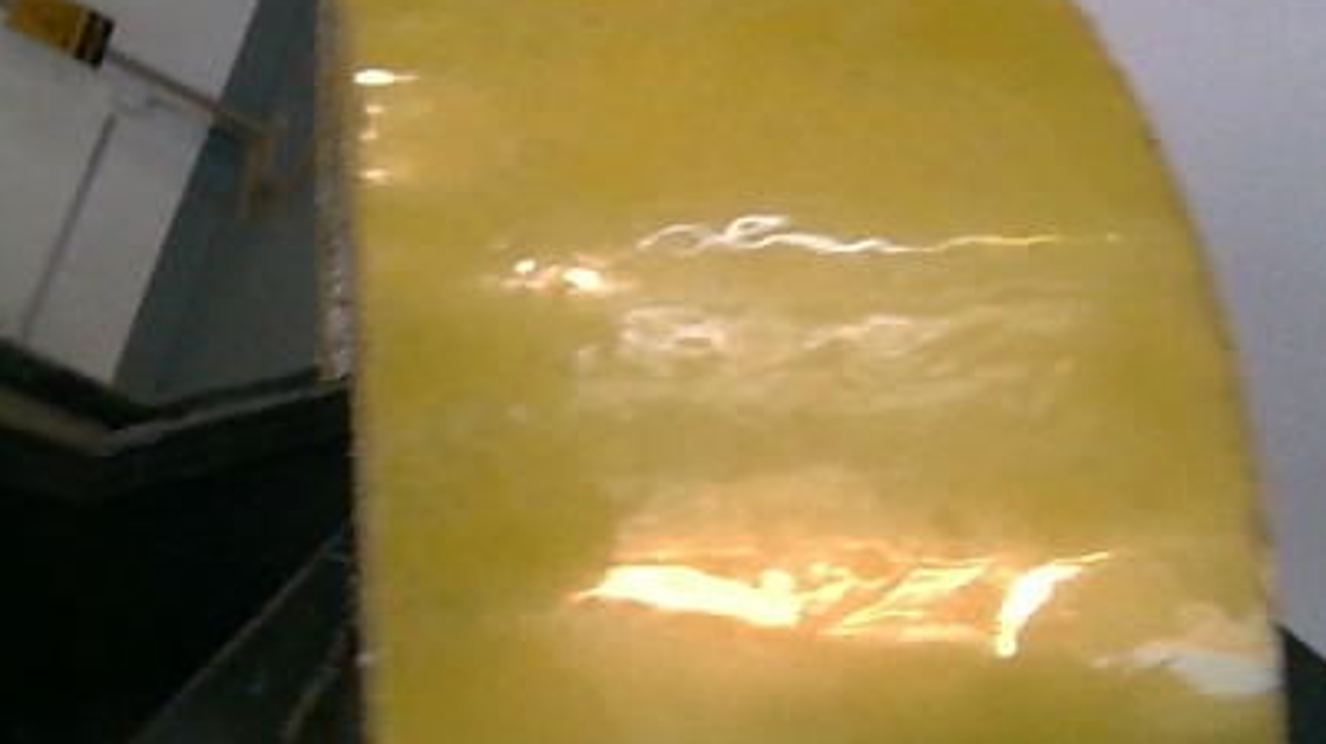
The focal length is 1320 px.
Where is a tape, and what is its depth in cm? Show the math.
Pixel: (795, 484)
Edges: (355, 444), (1248, 444)
Size in the image = 1248 - 355 = 893 px
Physical size ≈ 4.7 cm
Distance from the camera = focal length · physical size / size in the image = 1320 · 4.7 / 893 = 6.9 cm
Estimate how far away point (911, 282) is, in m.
0.07
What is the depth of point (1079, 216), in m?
0.07
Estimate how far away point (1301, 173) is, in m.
0.39
